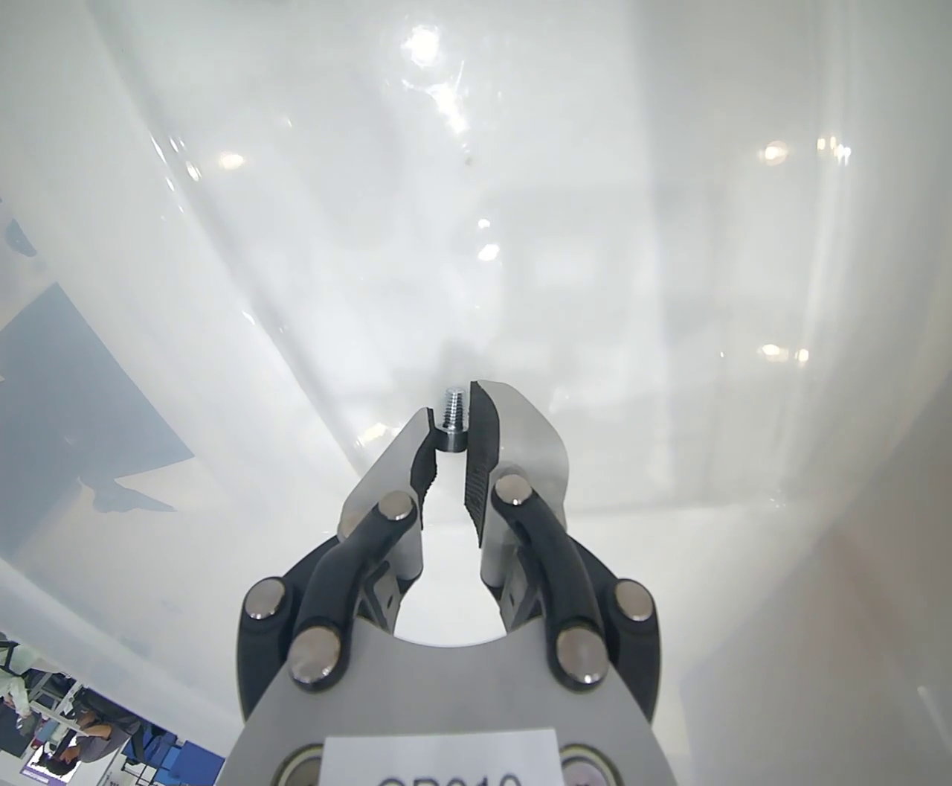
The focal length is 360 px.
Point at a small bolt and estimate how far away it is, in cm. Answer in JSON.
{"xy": [451, 435], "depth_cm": 11.9}
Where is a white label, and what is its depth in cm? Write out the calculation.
Pixel: (438, 755)
Opposite edges: (323, 756), (559, 756)
Size in the image = 559 − 323 = 236 px
Physical size ≈ 3.2 cm
Distance = focal length × physical size / size in the image = 360 × 3.2 / 236 = 4.9 cm
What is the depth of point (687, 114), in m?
0.078
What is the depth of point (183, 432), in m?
0.177
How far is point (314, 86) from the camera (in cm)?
8.9
